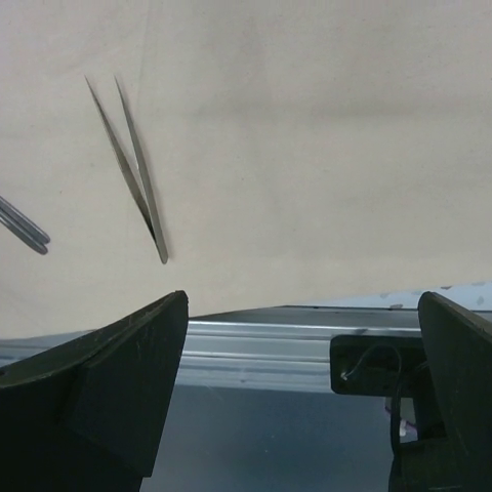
(1) I need the distance between the fingertips and the thin silver instrument at (145, 200). Give it in cm. Digits only.
Solution: 17.6
